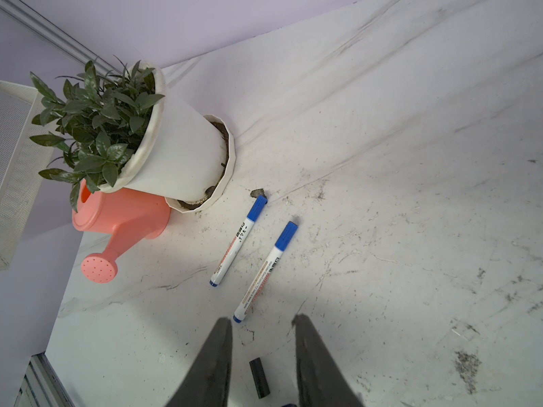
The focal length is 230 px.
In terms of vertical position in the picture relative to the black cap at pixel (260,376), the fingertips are further up.
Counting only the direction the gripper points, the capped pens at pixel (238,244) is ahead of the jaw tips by 190 mm.
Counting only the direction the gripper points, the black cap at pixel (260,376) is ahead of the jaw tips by 84 mm.
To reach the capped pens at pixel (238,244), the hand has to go left.
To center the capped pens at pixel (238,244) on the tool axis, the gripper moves 31 mm to the left and 102 mm down.
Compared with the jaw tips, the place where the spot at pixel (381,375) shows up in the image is lower.
